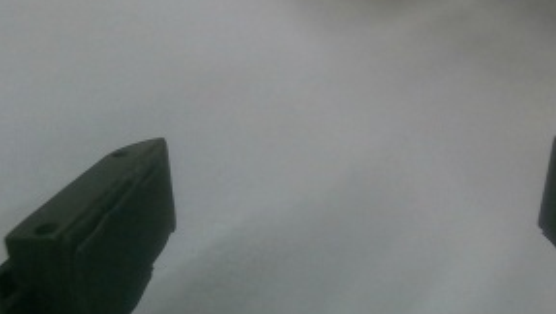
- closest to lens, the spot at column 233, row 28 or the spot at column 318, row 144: the spot at column 318, row 144
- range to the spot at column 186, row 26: 7.4 in
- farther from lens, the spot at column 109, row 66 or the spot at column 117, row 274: the spot at column 109, row 66
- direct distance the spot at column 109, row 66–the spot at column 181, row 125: 1.6 in
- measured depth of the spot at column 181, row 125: 6.1 in
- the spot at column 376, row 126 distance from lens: 6.7 in
